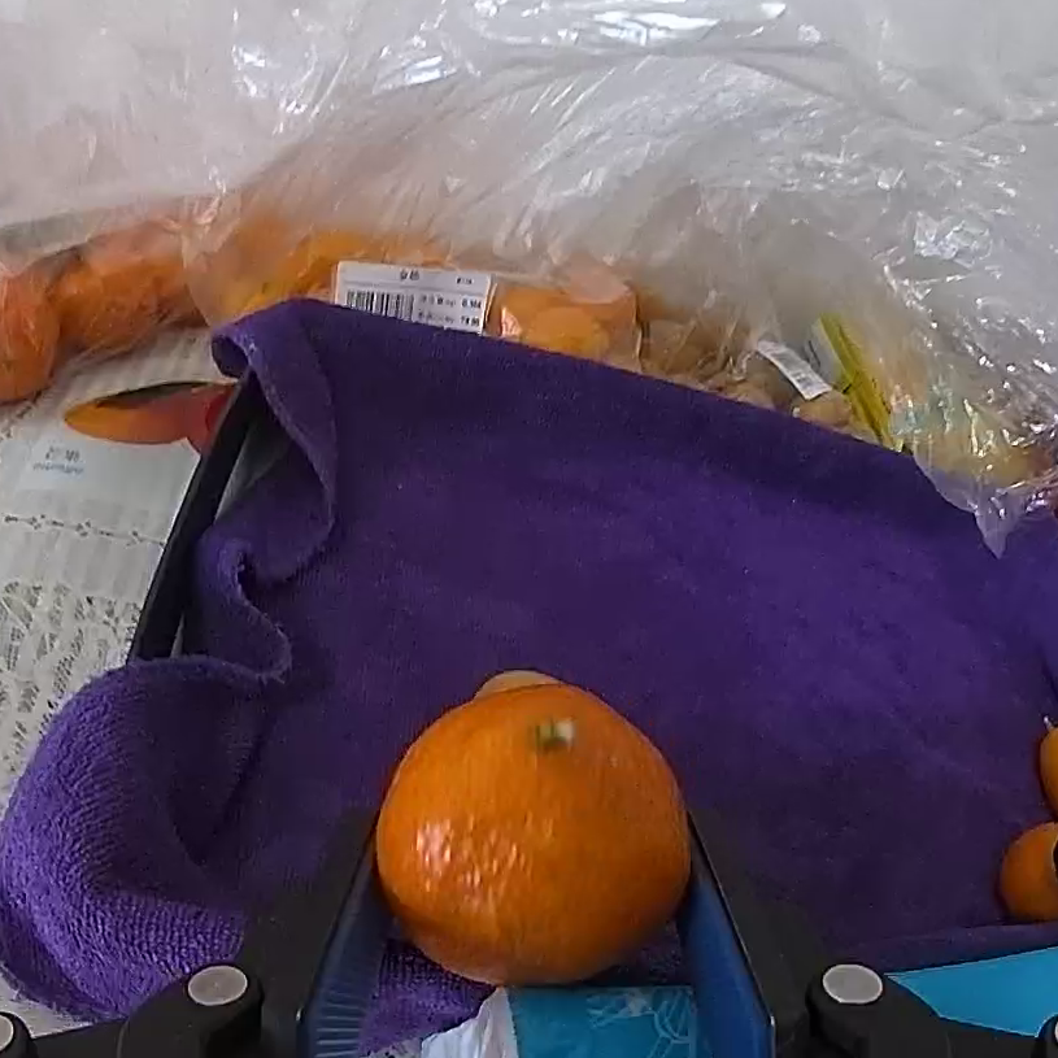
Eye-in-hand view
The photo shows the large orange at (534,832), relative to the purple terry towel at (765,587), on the left.
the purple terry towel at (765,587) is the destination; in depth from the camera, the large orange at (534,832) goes farther
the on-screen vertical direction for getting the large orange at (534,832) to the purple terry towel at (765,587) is up
